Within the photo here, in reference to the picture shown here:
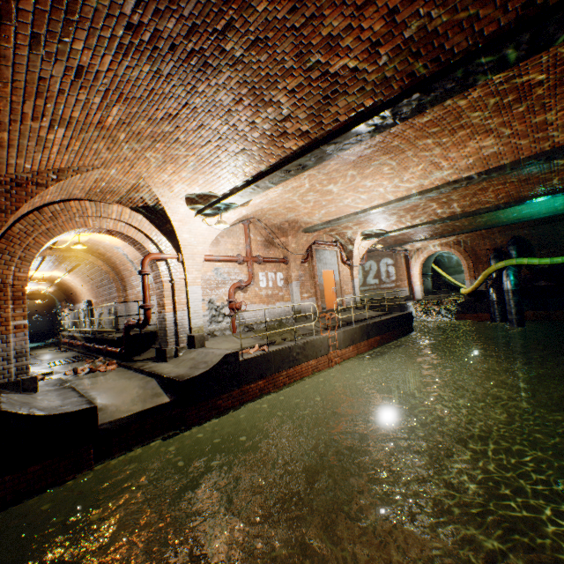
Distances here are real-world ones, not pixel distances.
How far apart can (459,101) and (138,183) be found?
274 inches

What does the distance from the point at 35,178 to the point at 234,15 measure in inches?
209

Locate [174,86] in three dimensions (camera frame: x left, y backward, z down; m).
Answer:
(1.55, -4.09, -2.83)

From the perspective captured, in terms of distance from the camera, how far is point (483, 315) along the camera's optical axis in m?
18.2

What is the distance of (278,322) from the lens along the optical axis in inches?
471

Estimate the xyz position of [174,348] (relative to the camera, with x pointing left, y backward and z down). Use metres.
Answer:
(3.33, -8.78, 2.07)

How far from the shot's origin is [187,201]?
7.94 meters

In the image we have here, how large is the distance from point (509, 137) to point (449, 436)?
1168 cm

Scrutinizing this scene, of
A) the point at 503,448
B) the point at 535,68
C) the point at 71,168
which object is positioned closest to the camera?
the point at 535,68

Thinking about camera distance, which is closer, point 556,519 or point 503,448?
point 556,519

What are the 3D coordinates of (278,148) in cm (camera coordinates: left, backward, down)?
(8, -557, -264)

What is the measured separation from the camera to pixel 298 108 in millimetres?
4602

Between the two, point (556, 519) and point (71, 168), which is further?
point (556, 519)

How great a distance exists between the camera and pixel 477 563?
6.90 m

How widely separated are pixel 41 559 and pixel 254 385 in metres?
4.92

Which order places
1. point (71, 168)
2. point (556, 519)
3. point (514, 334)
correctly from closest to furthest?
1. point (71, 168)
2. point (556, 519)
3. point (514, 334)

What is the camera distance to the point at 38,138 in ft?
15.3

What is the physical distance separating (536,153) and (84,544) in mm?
12597

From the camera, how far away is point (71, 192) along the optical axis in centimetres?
693

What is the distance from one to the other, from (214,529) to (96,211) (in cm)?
860

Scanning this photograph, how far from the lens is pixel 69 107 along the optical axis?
162 inches

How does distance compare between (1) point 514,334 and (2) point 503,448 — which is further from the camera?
(1) point 514,334

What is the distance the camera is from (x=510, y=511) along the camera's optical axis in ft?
26.9
